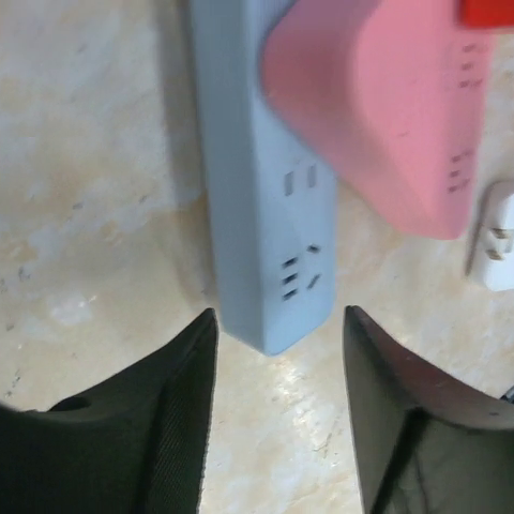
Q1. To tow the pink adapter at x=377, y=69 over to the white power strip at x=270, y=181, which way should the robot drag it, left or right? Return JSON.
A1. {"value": "left"}

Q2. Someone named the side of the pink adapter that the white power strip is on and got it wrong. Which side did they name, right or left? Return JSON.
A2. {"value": "right"}

